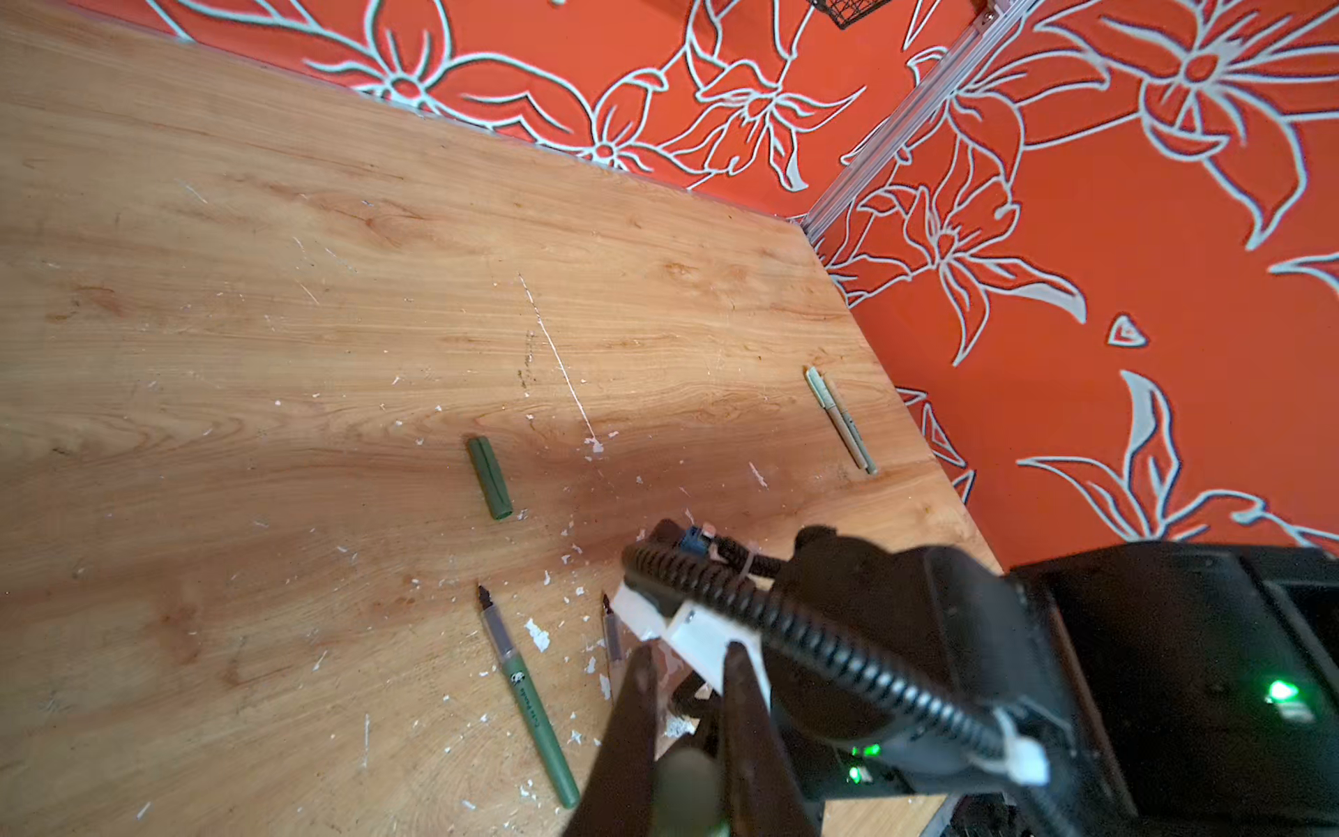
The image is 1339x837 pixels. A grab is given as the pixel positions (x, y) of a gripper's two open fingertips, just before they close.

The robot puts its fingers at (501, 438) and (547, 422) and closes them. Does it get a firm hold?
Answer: No

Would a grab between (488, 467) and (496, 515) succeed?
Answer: No

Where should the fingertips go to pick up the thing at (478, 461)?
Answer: [[462, 486], [512, 472]]

